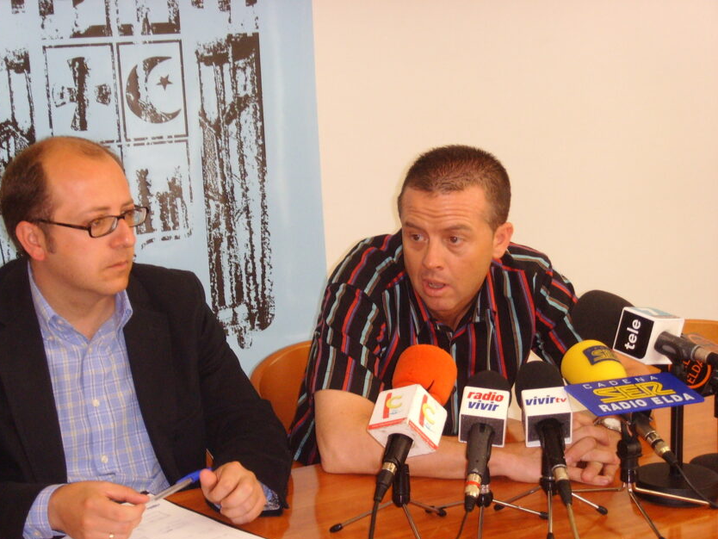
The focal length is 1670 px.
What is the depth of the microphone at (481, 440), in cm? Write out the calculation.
Opposite edges: (488, 371), (469, 512)
True size parallel to the image plane ≈ 19.9 cm
Size in the image = sqrt((488 - 469)^2 + (512 - 371)^2) = 142 px
Distance from the camera = focal length * true size / size in the image = 1670 * 19.9 / 142 = 234.0 cm
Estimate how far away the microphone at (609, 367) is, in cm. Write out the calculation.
Opposite edges: (564, 354), (678, 463)
True size parallel to the image plane ≈ 22.3 cm
Size in the image = sqrt((678 - 564)^2 + (463 - 354)^2) = 158 px
Distance from the camera = focal length * true size / size in the image = 1670 * 22.3 / 158 = 235.7 cm
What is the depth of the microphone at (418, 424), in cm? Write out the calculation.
Opposite edges: (434, 345), (377, 503)
True size parallel to the image plane ≈ 23.4 cm
Size in the image = sqrt((434 - 377)^2 + (503 - 345)^2) = 168 px
Distance from the camera = focal length * true size / size in the image = 1670 * 23.4 / 168 = 232.6 cm
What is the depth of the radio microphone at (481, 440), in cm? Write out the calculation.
Opposite edges: (489, 371), (470, 512)
True size parallel to the image plane ≈ 19.9 cm
Size in the image = sqrt((489 - 470)^2 + (512 - 371)^2) = 142 px
Distance from the camera = focal length * true size / size in the image = 1670 * 19.9 / 142 = 234.0 cm
